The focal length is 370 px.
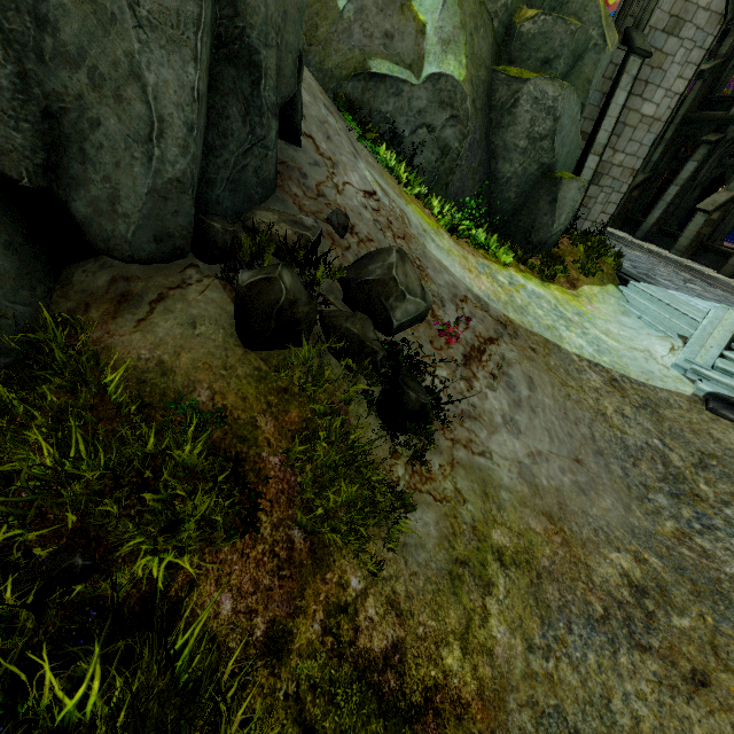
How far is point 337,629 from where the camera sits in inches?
104

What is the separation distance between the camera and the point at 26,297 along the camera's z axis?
9.85 feet

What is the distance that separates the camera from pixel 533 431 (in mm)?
5094

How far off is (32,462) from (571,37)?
13.3 m

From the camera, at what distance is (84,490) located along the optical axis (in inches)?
96.9

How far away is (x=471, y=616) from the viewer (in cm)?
318

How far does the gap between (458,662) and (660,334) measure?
9.63m

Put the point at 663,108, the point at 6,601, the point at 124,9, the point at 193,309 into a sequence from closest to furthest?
1. the point at 6,601
2. the point at 124,9
3. the point at 193,309
4. the point at 663,108

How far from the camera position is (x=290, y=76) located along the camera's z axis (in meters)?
4.45

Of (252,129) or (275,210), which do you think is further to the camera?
(275,210)

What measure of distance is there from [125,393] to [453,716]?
3.40m

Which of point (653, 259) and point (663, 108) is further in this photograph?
point (653, 259)

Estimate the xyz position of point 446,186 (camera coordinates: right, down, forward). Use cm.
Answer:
(198, -448, 911)

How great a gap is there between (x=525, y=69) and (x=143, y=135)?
10.7 metres

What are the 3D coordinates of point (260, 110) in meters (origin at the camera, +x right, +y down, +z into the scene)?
(-1.14, -2.77, 3.96)

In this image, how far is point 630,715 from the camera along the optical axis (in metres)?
3.09

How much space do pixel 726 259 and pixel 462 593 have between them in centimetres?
1969

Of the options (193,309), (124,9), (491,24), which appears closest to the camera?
(124,9)

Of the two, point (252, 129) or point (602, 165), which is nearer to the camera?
point (252, 129)

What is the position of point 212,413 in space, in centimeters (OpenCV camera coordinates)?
(-125, 38, 297)

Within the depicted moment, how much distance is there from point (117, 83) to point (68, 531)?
3013 millimetres

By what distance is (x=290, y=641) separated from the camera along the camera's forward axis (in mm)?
2475

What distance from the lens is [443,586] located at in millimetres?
3211
